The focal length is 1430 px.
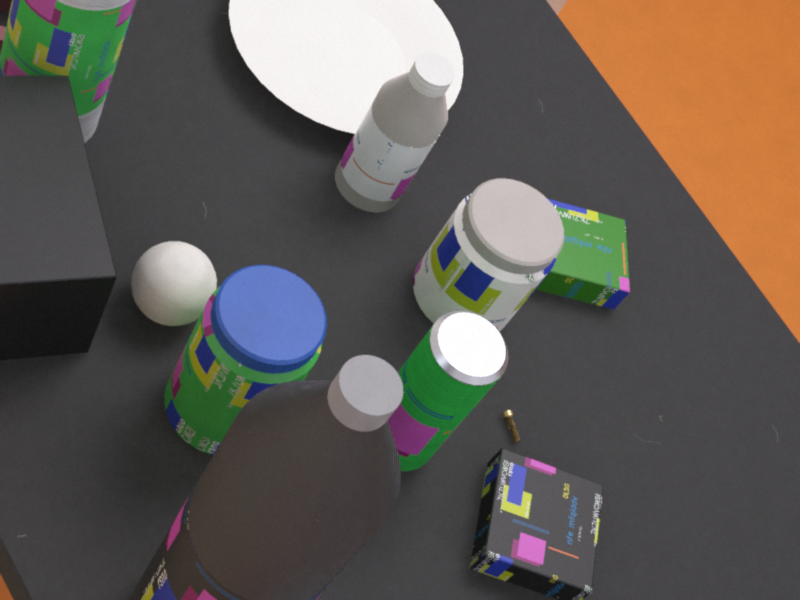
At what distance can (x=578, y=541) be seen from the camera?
3.189ft

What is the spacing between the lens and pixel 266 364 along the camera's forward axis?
0.840 metres

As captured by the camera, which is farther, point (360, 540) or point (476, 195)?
point (476, 195)

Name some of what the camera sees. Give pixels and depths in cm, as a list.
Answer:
- ball (173, 283): 93.2 cm
- plate (339, 50): 116.5 cm

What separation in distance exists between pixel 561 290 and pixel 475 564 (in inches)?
9.95

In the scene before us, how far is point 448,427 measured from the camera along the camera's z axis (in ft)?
3.043

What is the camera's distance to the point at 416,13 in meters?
1.203

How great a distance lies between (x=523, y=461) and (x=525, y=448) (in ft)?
0.130

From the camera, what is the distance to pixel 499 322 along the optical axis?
1043 millimetres

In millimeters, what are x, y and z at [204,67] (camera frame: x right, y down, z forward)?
(-151, -180, 1108)

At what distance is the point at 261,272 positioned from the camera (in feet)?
2.850

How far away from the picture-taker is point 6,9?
1064 millimetres

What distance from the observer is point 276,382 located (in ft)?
2.805

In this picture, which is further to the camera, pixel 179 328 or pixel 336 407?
pixel 179 328

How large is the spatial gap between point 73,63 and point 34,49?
0.026m

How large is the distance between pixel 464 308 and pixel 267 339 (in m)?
0.219

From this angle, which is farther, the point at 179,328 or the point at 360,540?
the point at 179,328

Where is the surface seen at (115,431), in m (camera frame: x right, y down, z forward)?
(-0.183, 0.084, 0.919)
